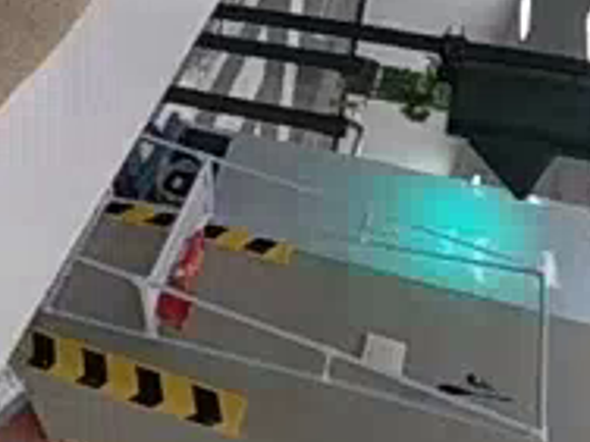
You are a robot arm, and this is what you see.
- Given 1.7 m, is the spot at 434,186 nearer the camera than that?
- No
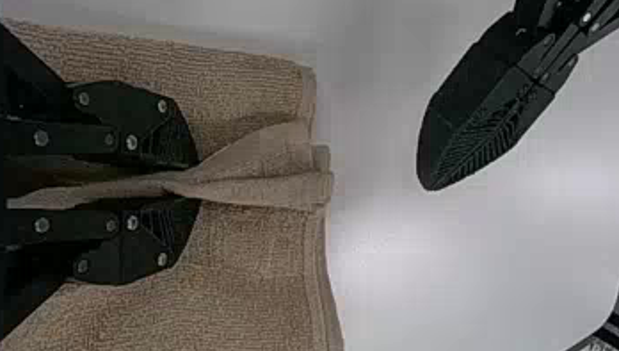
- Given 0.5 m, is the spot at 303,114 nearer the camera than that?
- Yes
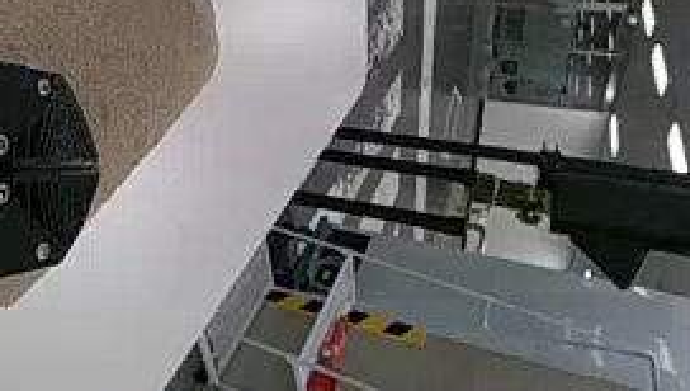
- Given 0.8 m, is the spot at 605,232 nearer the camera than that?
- No
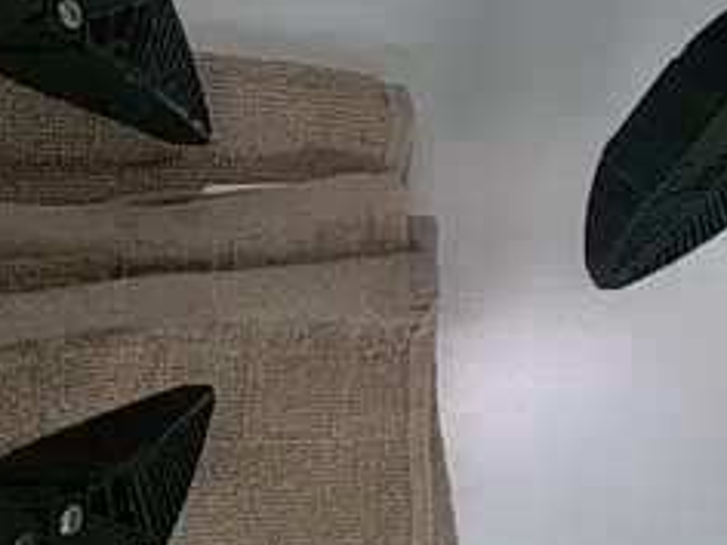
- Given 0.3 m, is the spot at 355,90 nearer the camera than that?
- Yes
